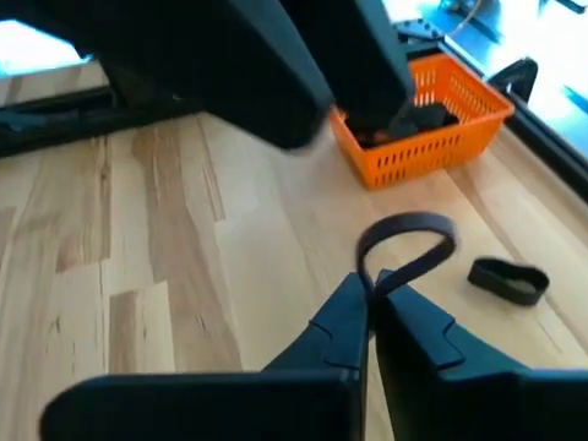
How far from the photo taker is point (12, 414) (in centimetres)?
27.5

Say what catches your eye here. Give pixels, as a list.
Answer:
- dark rubber band (403, 245)

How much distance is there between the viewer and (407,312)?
7.6 cm

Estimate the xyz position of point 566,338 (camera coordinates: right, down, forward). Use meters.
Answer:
(0.188, 0.082, 0.255)

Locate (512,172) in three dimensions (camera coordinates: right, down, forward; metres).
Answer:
(0.209, -0.046, 0.359)

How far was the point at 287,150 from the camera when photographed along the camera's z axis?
0.060 meters

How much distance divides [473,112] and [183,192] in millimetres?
294

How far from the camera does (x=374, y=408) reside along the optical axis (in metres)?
0.246

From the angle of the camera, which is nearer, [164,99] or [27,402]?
[27,402]

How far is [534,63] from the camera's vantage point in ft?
1.355

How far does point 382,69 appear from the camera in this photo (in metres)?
0.067

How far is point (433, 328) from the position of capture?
0.224 feet

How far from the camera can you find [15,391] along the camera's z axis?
285mm

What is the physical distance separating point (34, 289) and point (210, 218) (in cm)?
14.5

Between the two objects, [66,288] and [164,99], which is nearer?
[66,288]

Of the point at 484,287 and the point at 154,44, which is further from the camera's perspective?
the point at 484,287

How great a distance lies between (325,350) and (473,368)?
0.073ft

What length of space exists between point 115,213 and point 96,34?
34.1cm
